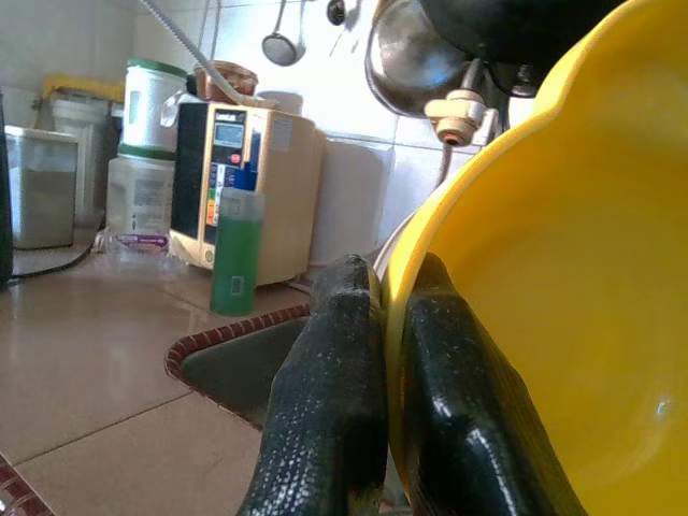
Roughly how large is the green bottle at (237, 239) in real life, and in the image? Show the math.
True span ≈ 16.3 cm
Edges: (230, 314), (243, 191)
Apparent span = √((243 − 230)² + (314 − 191)²) = 124 px
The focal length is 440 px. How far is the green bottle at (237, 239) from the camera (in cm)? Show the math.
Distance = focal length × true span ÷ apparent span = 440 × 16.3 ÷ 124 = 57.8 cm
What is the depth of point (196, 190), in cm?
70.2
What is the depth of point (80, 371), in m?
0.394
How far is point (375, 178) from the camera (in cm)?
72.3
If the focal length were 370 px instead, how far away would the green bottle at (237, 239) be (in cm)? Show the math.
Distance = focal length × true span ÷ apparent span = 370 × 16.3 ÷ 124 = 48.6 cm
